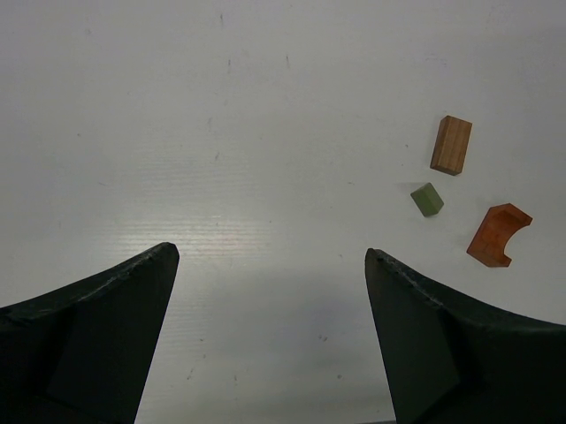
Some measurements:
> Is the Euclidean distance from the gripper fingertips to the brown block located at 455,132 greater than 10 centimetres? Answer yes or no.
yes
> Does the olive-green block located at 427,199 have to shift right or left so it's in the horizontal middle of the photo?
left
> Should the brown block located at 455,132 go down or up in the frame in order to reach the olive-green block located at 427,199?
down
